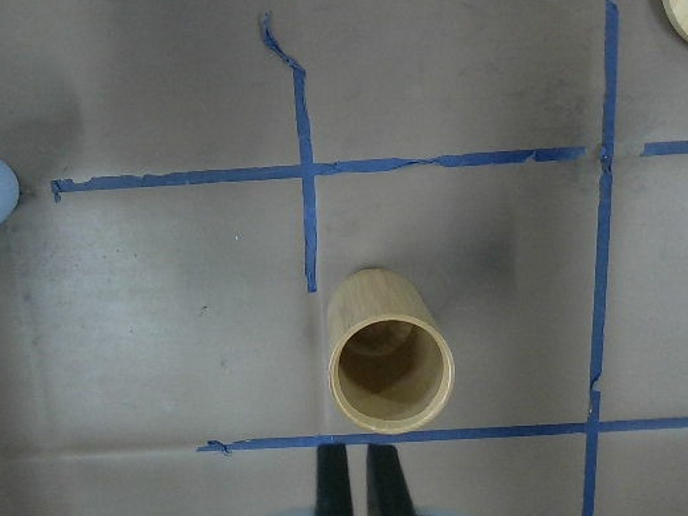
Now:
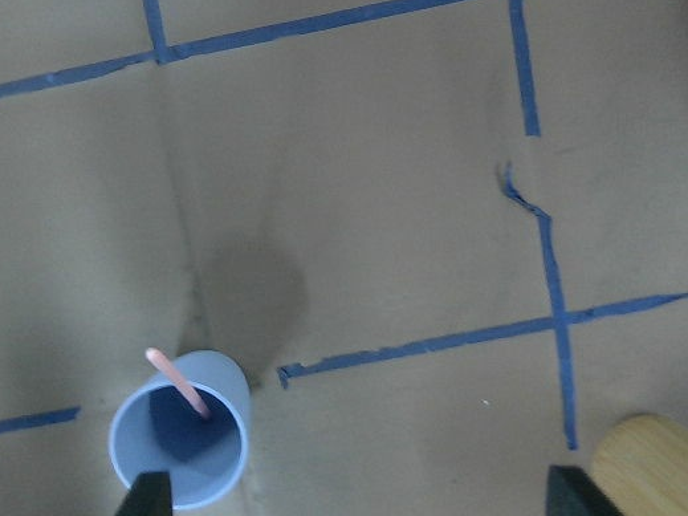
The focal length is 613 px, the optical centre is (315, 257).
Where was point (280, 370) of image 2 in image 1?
[53, 184]
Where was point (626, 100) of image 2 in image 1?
out of view
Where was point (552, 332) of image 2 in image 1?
[299, 180]
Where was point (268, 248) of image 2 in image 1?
[46, 67]
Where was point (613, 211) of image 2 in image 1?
[362, 73]
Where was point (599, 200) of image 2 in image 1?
[350, 61]
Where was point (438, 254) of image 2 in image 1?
[200, 92]
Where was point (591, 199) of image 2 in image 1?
[343, 59]
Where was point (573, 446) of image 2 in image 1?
[312, 288]
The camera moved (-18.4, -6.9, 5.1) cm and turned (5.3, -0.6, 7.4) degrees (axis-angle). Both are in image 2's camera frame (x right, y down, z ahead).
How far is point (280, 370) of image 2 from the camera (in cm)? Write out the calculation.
In image 1: (53, 184)
Lens distortion: small
With the camera's turn undone = (53, 184) rotated by (-5.3, 0.6, -7.4) degrees = (58, 275)
Disparity in x = 58 − 280 = -222 px
Pixels from centre = 58 − 315 = -257 px
Depth = (focal length × move right − pixels from centre × move ahead) ÷ disparity = (613 × (-18.4) − (-257) × 5.1) ÷ (-222) = (-11279.2 − (-1310.7)) ÷ (-222) = -9968.5 ÷ (-222) = 44.9 cm
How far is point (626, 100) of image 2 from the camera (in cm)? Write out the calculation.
In image 1: out of view, so can't triangulate
Depth ≈ 41.9 cm
